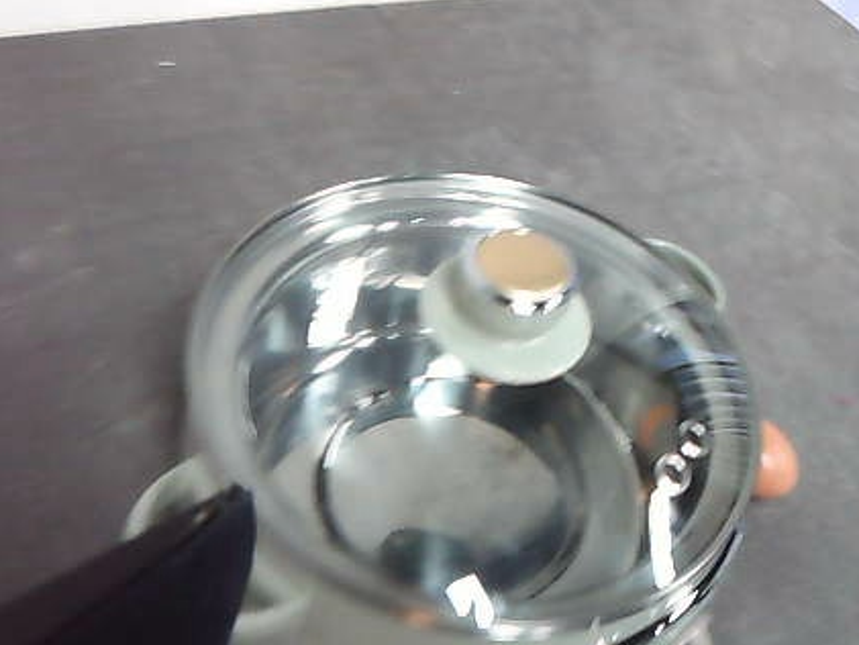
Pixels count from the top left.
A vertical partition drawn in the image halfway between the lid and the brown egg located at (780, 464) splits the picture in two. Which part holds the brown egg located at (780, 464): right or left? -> right
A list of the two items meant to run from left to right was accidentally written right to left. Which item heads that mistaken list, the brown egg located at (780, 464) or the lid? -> the brown egg
